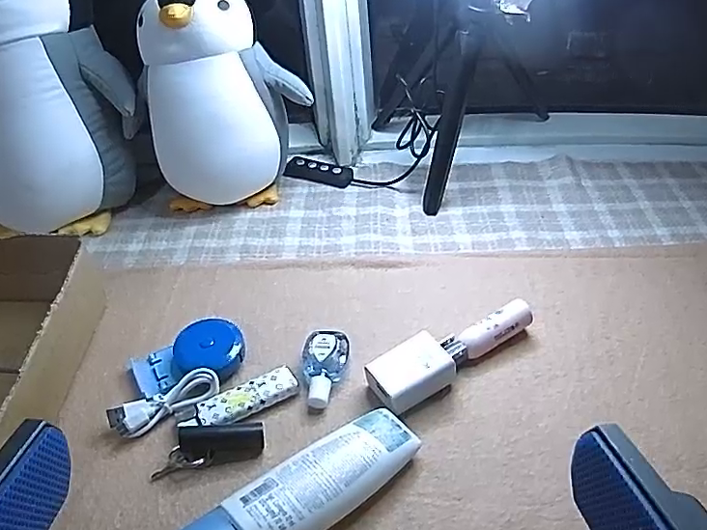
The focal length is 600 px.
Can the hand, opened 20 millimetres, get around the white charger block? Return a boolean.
false
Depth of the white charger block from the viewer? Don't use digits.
three hundred fifty-six millimetres
